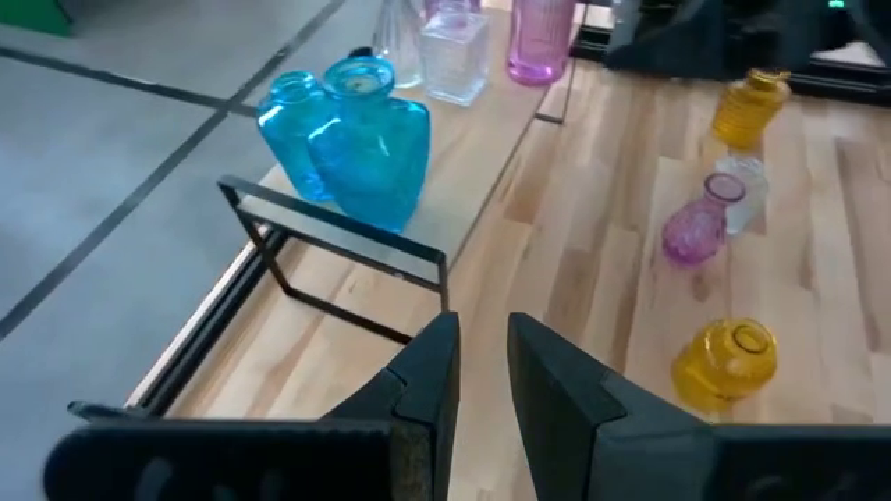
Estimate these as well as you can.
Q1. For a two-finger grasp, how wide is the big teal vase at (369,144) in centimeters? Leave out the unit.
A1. 8.0

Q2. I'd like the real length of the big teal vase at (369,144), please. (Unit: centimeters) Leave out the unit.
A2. 11.3

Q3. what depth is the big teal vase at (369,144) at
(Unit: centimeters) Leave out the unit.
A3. 29.1

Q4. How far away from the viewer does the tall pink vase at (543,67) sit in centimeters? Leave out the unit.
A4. 46.3

